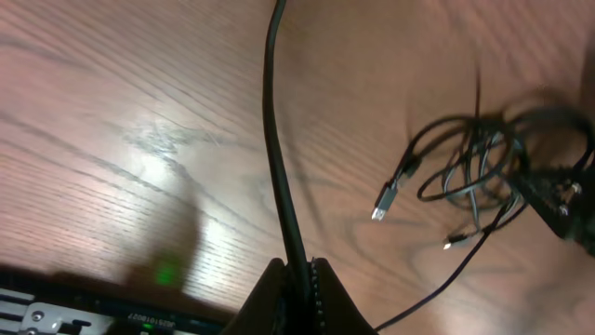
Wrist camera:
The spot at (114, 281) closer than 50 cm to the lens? Yes.
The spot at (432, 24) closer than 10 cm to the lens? No.
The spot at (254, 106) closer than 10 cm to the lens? No.
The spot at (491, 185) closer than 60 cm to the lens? Yes.
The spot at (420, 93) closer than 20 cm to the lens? No.
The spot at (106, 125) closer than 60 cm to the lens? Yes.
